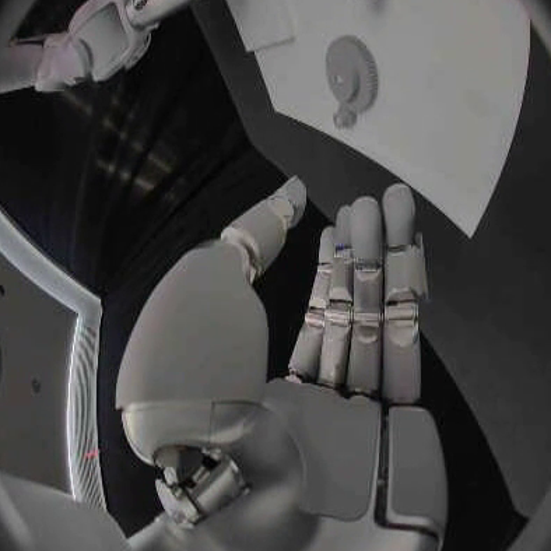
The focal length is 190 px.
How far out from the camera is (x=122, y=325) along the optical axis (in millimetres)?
1277

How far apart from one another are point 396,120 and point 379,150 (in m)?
0.041

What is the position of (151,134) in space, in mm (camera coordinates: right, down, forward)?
(-944, -848, 1132)

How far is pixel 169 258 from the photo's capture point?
54.67 inches

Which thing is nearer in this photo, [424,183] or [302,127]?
[424,183]

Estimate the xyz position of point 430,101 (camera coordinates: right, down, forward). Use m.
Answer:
(0.109, -0.099, 0.087)

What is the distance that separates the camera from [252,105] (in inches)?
17.78

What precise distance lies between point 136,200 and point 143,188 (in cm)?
11.7

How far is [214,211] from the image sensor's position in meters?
1.447

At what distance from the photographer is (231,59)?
361 millimetres

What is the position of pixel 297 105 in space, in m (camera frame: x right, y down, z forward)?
(0.033, -0.213, 0.254)

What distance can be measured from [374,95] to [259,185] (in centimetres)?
141.7

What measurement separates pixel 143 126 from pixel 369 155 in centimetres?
158.8

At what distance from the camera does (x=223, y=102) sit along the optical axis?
1.283 metres

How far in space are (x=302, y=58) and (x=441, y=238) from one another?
227 millimetres

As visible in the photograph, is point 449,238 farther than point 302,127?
No

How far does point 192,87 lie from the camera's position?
1.073m

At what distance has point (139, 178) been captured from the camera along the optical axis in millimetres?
1279

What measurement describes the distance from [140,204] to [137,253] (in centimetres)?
37.1

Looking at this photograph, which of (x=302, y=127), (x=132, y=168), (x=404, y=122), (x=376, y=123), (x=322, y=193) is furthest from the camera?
(x=132, y=168)

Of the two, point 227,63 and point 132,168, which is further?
point 132,168

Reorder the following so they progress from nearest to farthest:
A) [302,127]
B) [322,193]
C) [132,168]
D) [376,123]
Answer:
[376,123] → [302,127] → [322,193] → [132,168]

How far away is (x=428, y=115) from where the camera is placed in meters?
0.094
